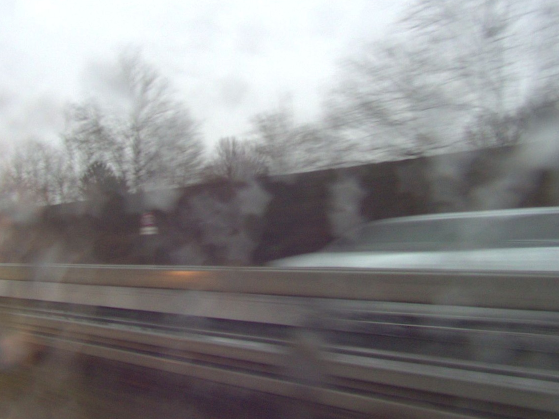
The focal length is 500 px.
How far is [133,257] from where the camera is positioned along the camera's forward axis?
97.1 ft

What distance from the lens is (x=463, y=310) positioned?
2984 mm

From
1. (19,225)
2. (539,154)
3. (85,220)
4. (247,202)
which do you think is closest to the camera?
(539,154)

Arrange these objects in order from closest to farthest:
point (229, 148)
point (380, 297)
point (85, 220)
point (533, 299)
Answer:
1. point (533, 299)
2. point (380, 297)
3. point (229, 148)
4. point (85, 220)

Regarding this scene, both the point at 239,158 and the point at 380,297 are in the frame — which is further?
the point at 239,158

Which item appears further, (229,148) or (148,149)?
(148,149)

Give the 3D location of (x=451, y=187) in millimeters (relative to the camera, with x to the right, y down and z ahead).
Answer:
(6945, -850, 21364)

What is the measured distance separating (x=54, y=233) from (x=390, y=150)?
1290 inches

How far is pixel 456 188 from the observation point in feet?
68.0

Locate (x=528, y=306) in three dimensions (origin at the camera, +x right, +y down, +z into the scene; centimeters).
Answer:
(125, 48, 266)

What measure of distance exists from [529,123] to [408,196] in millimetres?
5695

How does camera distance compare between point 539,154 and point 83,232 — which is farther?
point 83,232

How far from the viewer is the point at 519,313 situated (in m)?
2.70

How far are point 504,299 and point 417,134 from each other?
1828 centimetres

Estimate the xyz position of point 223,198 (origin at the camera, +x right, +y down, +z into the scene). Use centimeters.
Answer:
(-307, -57, 2666)

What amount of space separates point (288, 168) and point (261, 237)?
361 cm

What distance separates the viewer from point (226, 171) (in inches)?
1070

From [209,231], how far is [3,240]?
25736 mm

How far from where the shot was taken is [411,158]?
82.4 ft

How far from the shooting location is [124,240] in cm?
3242

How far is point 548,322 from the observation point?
8.69ft

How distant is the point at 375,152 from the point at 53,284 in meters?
17.7

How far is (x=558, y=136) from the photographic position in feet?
71.5
